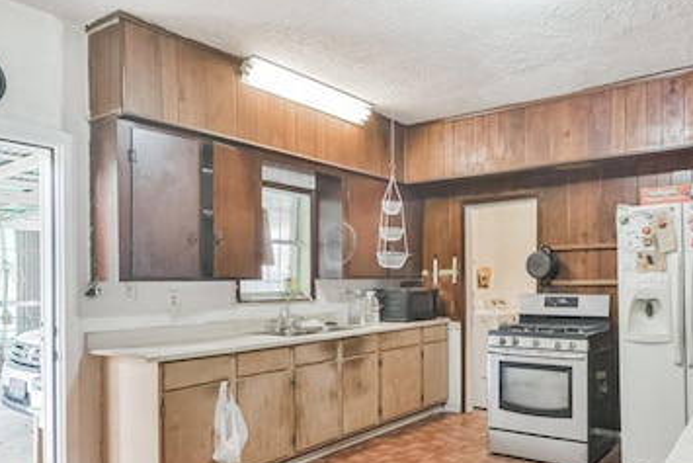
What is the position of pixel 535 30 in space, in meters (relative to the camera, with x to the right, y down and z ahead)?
(1.05, -1.09, 2.97)

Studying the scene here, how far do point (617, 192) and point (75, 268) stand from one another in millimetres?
3571

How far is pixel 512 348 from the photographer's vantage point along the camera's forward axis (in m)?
3.66

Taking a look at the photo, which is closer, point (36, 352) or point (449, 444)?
point (449, 444)

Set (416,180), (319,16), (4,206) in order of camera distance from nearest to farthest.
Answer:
(319,16)
(416,180)
(4,206)

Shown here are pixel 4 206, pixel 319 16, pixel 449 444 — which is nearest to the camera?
pixel 319 16

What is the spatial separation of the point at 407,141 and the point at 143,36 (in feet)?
7.53

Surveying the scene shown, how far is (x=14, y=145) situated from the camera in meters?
3.26

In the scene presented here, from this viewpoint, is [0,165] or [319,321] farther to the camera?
[0,165]

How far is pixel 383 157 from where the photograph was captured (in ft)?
15.7

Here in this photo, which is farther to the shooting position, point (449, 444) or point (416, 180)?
point (416, 180)

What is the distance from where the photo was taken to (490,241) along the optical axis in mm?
4875

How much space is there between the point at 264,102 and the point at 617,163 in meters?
2.55

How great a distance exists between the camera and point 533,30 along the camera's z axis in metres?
2.97

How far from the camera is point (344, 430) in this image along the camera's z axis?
153 inches

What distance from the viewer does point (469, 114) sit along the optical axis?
177 inches

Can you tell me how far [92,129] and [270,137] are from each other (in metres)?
1.01

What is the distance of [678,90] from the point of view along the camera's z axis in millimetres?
3328

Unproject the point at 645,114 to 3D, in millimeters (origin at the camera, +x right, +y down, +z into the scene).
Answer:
(2012, -792, 3470)

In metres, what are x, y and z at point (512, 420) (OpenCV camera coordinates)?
(1.15, 1.31, 3.54)

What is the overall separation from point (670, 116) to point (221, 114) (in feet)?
9.37

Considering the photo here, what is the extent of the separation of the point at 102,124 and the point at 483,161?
261cm

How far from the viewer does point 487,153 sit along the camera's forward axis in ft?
14.3
